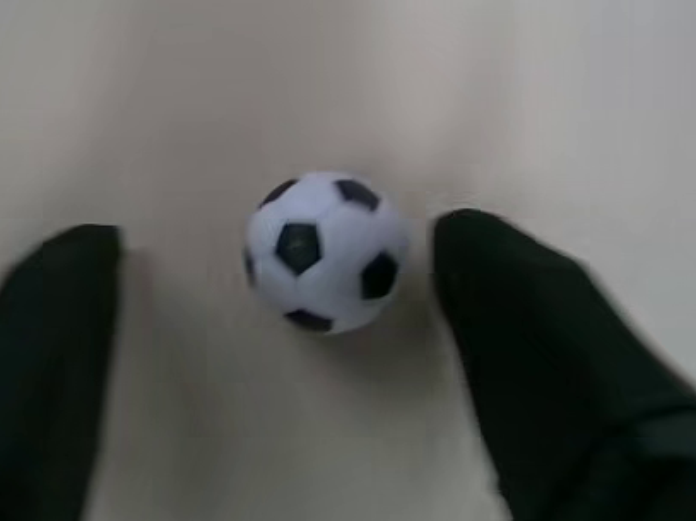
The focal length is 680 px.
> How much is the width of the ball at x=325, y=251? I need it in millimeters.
23 mm
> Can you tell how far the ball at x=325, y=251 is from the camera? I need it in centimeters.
9.3 cm
